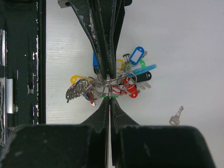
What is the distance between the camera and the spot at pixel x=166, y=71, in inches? 13 inches
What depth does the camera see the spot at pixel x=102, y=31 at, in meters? 0.11 meters
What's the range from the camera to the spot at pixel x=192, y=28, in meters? 0.34 meters
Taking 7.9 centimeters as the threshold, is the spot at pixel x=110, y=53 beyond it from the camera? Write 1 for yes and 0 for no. 1
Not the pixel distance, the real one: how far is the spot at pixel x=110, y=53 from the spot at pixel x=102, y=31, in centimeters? 2 centimeters
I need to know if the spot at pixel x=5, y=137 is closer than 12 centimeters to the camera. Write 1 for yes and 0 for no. 0
